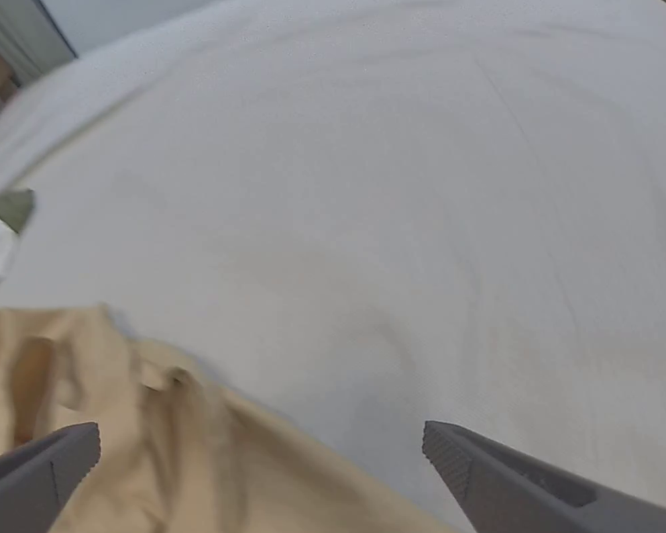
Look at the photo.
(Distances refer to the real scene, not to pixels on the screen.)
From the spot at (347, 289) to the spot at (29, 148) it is 73.5 centimetres.
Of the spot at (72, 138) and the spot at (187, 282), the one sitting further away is the spot at (72, 138).
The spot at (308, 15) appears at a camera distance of 57.4 centimetres.
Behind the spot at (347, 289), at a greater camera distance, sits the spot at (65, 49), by 59.6 centimetres.
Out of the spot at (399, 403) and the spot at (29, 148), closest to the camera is the spot at (399, 403).
